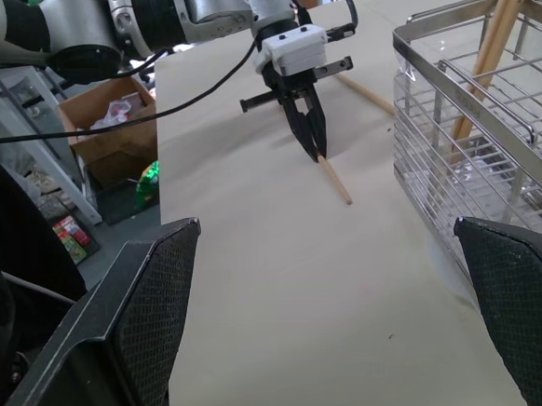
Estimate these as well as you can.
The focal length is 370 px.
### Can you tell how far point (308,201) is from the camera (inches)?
13.5 in

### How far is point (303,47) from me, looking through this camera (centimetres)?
34.2 cm

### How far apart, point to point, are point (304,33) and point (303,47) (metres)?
0.015 m

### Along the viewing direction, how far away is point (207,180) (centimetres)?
40.1 cm

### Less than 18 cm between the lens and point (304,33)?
No

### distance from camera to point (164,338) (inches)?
2.9 in

